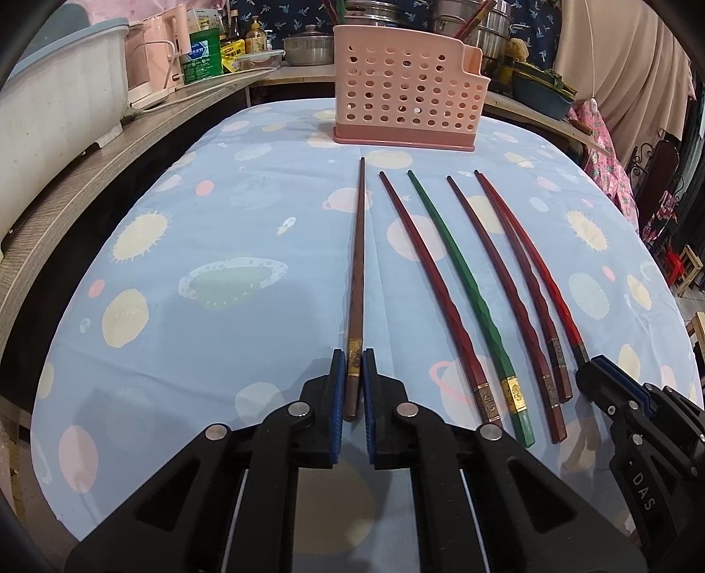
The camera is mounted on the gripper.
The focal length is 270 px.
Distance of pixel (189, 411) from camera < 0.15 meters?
Yes
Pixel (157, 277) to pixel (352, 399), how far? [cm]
15.8 centimeters
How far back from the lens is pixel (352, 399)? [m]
0.112 meters
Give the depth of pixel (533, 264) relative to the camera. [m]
0.174 meters
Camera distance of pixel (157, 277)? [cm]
15.7 centimeters
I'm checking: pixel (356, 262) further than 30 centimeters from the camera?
No
